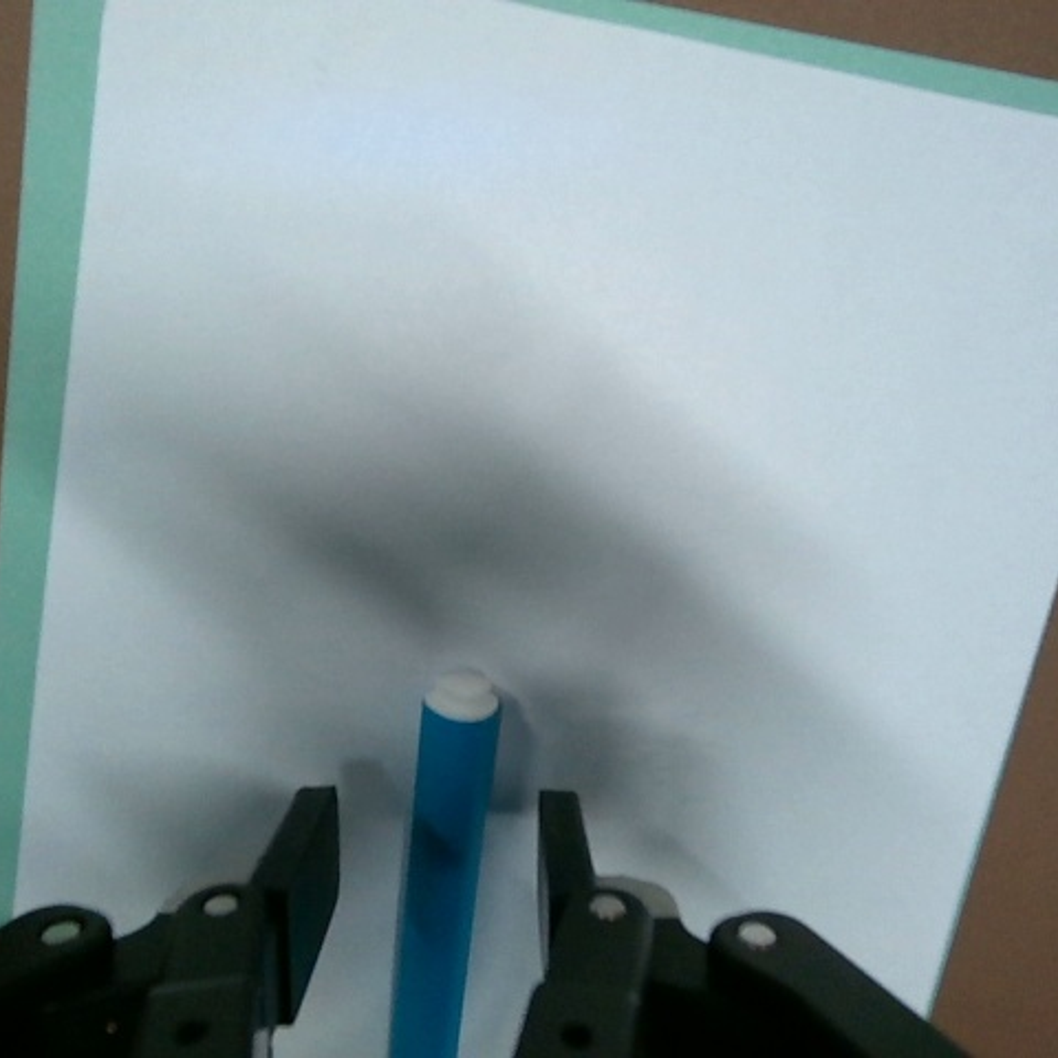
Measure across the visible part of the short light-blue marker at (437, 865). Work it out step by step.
Physical span ≈ 1.5 cm
Edges: (406, 862), (478, 871)
Apparent span = √((478 - 406)² + (871 - 862)²) = 73 px
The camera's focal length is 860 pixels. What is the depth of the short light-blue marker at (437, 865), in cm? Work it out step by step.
Depth = focal length · physical span / apparent span = 860 · 1.5 / 73 = 17.7 cm
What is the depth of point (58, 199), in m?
0.167
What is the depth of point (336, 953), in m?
0.194
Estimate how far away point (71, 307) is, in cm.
17.1
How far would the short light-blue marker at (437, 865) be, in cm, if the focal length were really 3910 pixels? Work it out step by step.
Depth = focal length · physical span / apparent span = 3910 · 1.5 / 73 = 80.3 cm
